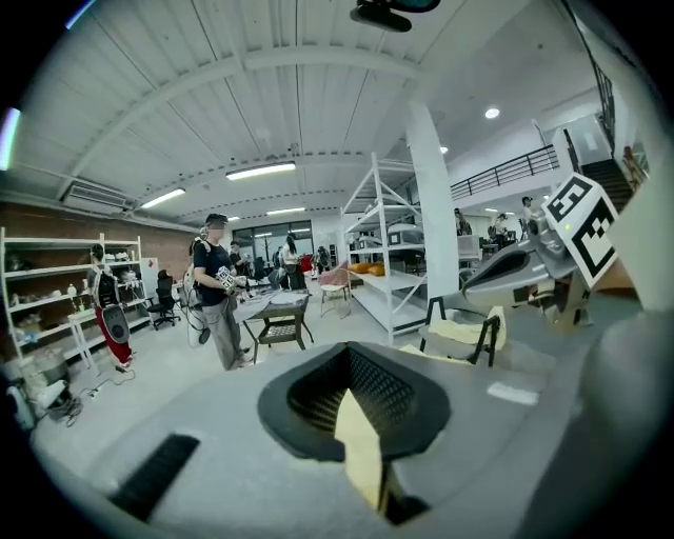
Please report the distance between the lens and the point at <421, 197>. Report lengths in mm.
1493 mm
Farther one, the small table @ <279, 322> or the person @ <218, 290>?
the small table
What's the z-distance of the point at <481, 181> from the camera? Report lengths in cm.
482.0 cm
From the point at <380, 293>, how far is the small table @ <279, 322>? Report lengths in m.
1.994 m
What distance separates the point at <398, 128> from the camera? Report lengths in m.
1.702 m
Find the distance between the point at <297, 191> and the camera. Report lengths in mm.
4211 mm
